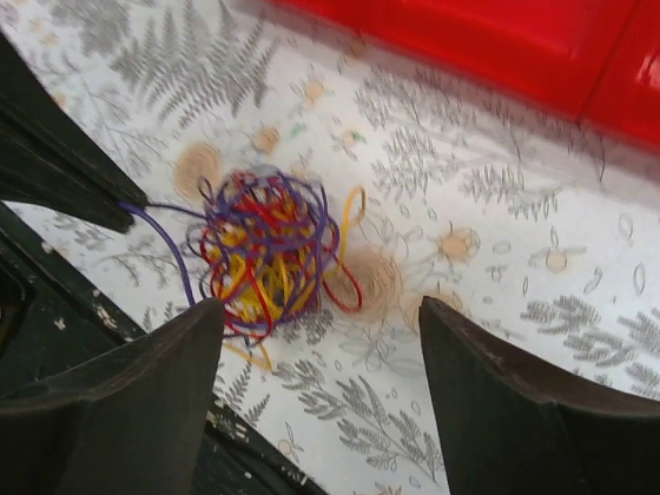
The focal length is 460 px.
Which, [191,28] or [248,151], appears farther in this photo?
[191,28]

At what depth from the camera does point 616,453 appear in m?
0.049

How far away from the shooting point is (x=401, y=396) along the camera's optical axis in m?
0.243

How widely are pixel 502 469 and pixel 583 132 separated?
0.198 metres

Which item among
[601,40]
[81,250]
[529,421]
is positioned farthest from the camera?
[81,250]

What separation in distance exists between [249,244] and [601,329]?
0.577ft

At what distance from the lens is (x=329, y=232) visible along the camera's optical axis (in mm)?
271

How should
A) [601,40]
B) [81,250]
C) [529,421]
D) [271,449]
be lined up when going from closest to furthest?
1. [529,421]
2. [601,40]
3. [271,449]
4. [81,250]

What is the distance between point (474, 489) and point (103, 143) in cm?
36.3

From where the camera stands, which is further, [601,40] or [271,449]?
[271,449]

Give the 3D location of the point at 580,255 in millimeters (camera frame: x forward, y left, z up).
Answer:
(219, -119, -4)

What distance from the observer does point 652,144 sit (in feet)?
0.619

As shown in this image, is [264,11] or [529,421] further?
[264,11]

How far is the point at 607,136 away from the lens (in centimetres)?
22.2

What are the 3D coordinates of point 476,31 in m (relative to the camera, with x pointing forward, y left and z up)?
(0.209, -0.066, 0.098)

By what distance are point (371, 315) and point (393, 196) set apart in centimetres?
6.7

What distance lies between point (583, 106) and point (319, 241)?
14.2 centimetres

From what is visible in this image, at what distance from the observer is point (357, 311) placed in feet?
0.850

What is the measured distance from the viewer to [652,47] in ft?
0.557

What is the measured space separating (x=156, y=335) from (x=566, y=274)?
19.1 cm

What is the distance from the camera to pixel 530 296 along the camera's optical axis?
22.5 centimetres

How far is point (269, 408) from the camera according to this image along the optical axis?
0.272 m

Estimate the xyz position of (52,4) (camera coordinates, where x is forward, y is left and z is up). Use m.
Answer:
(0.414, 0.253, 0.221)
